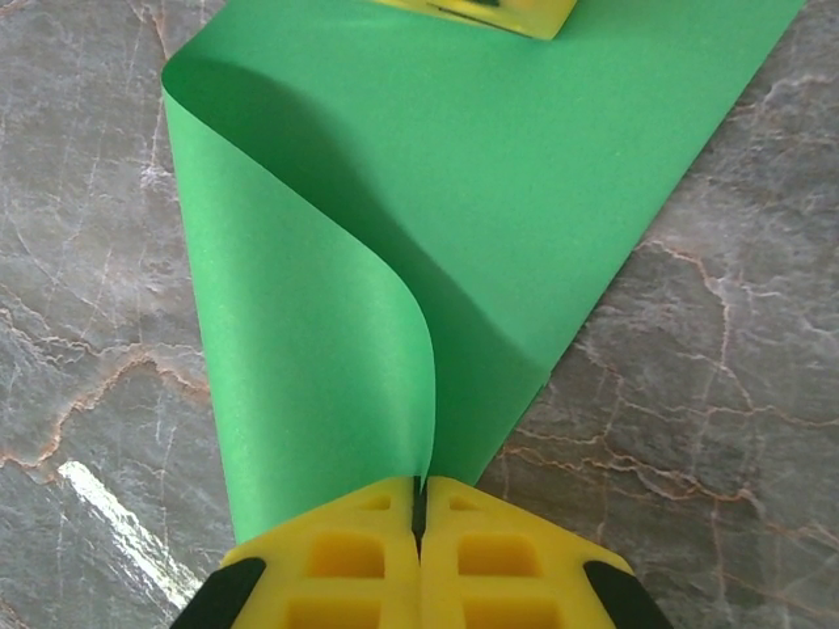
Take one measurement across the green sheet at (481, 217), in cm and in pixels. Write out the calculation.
True size ≈ 7.8 cm
Endpoints: (481, 29), (481, 471)
Apparent size = 471 - 29 = 442 px
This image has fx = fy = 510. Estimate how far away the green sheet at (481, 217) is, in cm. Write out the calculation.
Distance = focal length · true size / apparent size = 510 · 7.8 / 442 = 9.0 cm
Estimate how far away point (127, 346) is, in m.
0.12
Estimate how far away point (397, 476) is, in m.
0.09
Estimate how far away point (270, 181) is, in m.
0.10
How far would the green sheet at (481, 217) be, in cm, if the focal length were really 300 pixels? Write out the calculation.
Distance = focal length · true size / apparent size = 300 · 7.8 / 442 = 5.3 cm
